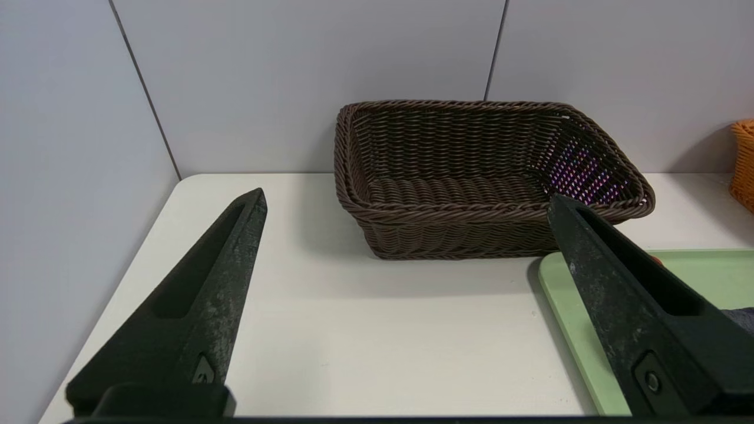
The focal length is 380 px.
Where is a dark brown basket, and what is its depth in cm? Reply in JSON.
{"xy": [454, 168], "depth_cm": 50.2}
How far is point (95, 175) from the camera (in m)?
0.354
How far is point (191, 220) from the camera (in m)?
0.451
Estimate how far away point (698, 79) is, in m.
0.456
